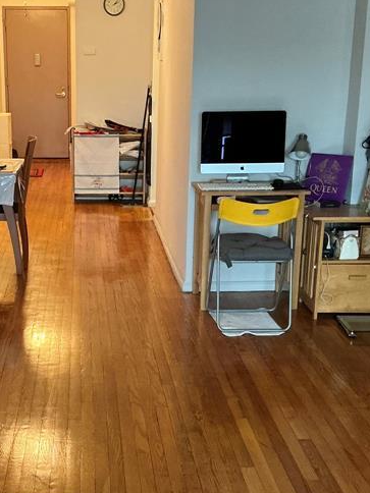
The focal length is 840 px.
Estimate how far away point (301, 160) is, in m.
5.089
